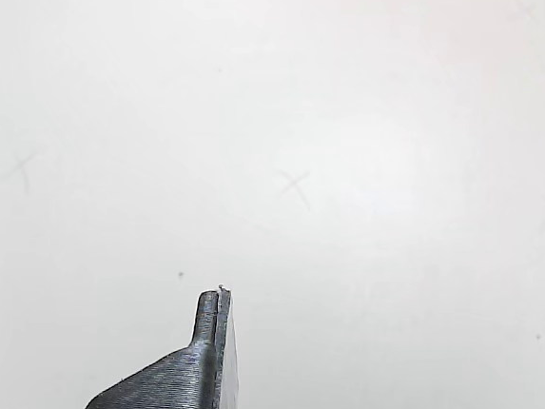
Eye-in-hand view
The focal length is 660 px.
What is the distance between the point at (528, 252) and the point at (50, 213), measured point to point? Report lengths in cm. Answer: 17.8 centimetres
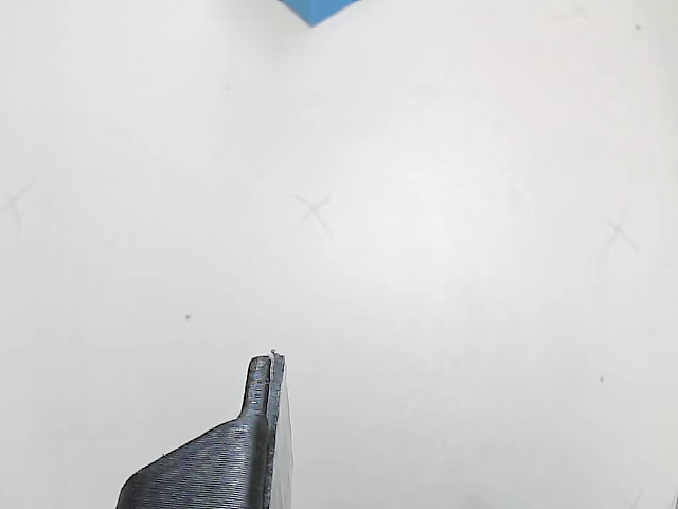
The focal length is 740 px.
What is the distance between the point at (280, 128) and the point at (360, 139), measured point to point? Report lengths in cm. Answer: 2.7 centimetres
